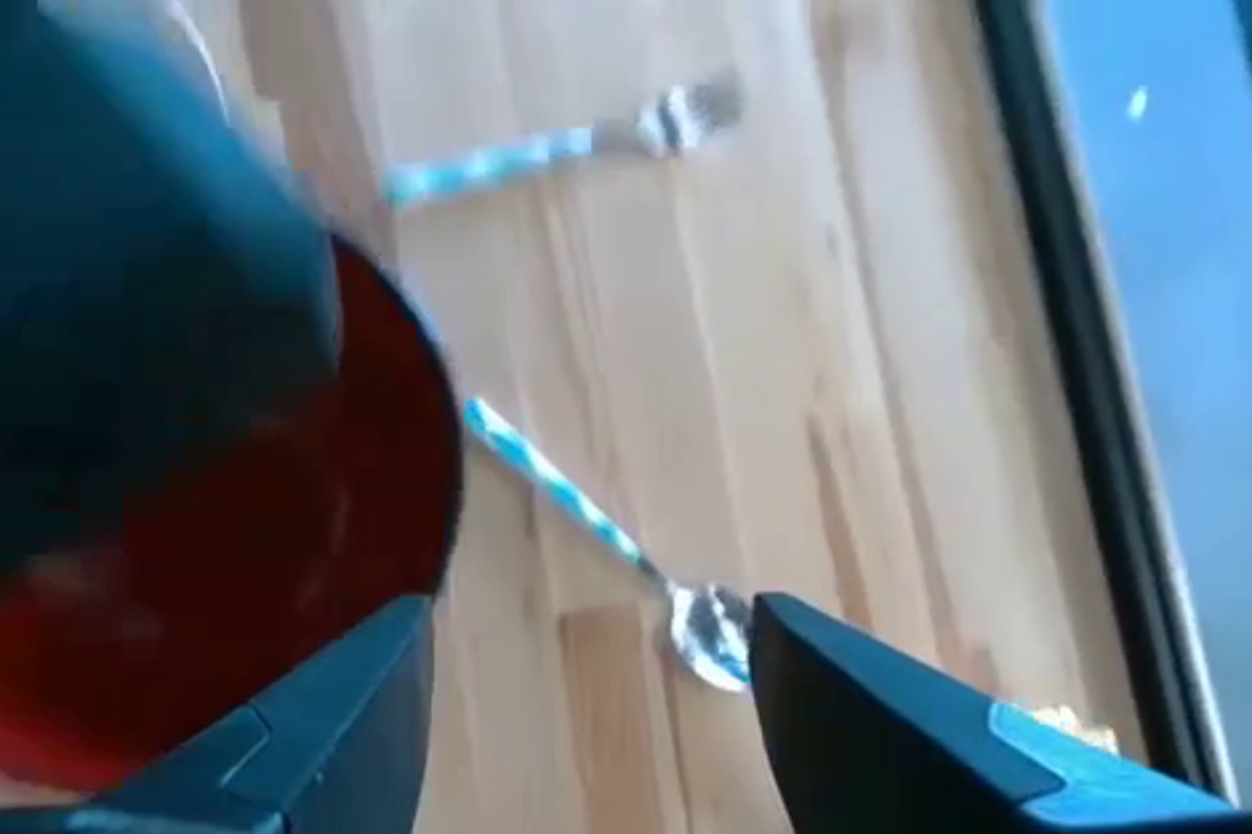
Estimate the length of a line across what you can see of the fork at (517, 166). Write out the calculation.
Actual span ≈ 18.5 cm
Opposite edges: (389, 204), (742, 101)
Span in pixels = √((742 - 389)² + (204 - 101)²) = 368 px
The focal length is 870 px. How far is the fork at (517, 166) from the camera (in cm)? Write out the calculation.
Distance = focal length × actual span / span in pixels = 870 × 18.5 / 368 = 43.7 cm
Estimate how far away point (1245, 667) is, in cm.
140.3
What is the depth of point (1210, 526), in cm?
143.0
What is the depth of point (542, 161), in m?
0.411
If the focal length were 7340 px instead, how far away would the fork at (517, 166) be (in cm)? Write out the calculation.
Distance = focal length × actual span / span in pixels = 7340 × 18.5 / 368 = 369.0 cm
